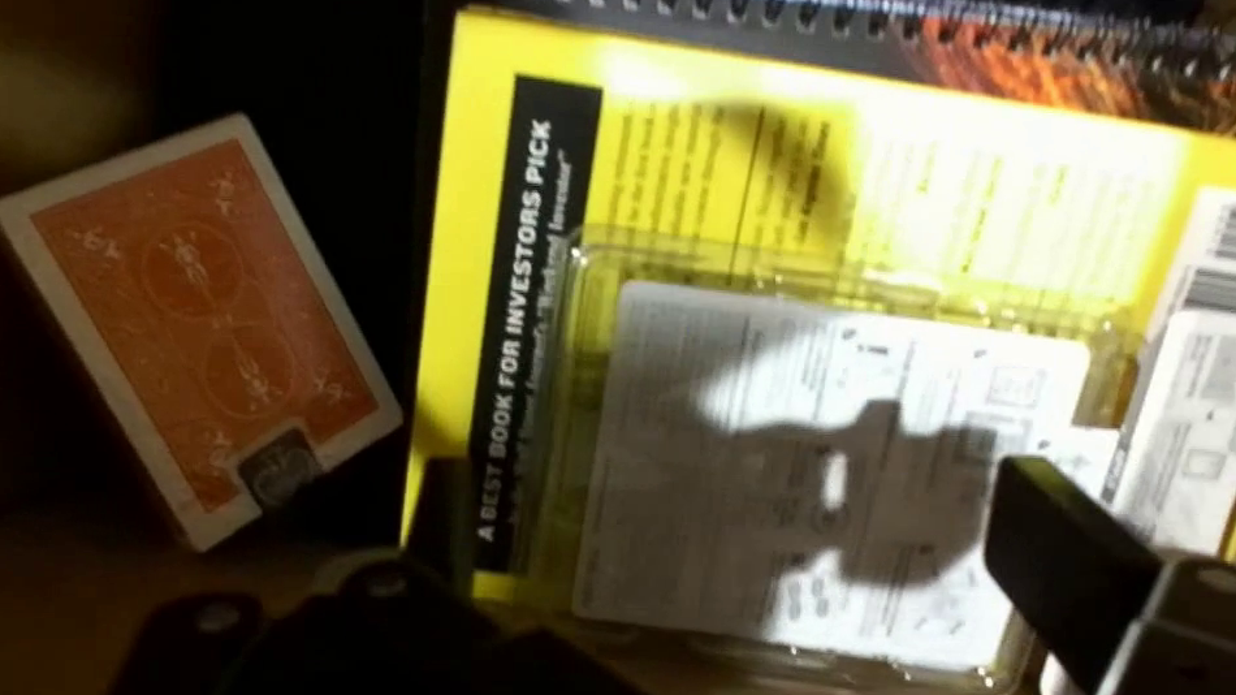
<question>If the robot turns its camera a little to the right, does the spiral notebook located at column 1101, row 60 move toward the middle of the view?</question>
<answer>Yes</answer>
<question>Looking at this photo, which side of the orange card pack located at column 211, row 323 holds the spiral notebook located at column 1101, row 60, left or right?</question>
<answer>Right</answer>
<question>If a sheet were pulled sideways across the picture so it covered the yellow book located at column 696, row 177 before the orange card pack located at column 211, row 323, which side would it come from, right or left?</question>
<answer>Right</answer>
<question>In a y-up frame laid over the photo, is the y component of the offset vector from the orange card pack located at column 211, row 323 toward the yellow book located at column 696, row 177 negative or positive?</question>
<answer>Positive</answer>
